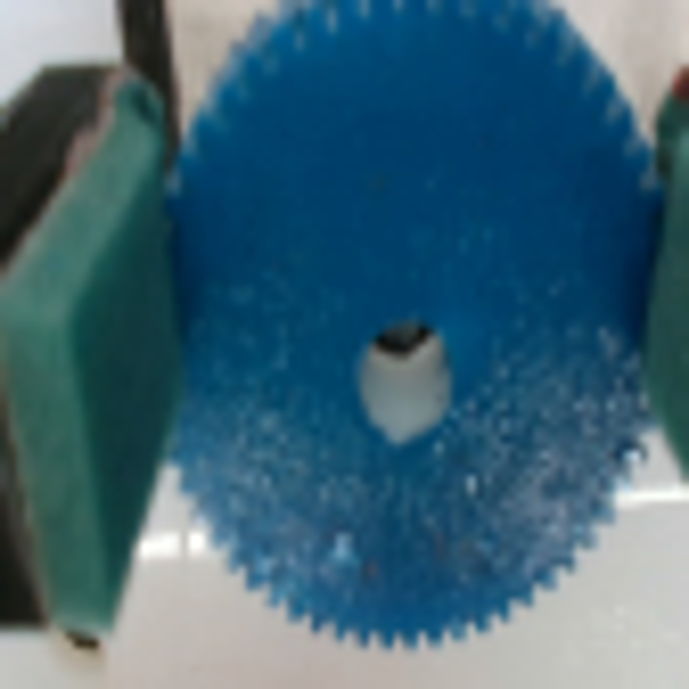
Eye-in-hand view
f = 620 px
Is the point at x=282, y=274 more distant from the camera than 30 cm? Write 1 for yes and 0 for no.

0

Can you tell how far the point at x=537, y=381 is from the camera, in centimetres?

11.8

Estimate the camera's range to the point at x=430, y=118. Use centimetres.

10.0

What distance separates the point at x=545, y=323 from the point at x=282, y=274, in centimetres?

5.0

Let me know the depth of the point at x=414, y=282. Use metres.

0.111

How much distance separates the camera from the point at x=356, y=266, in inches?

4.3

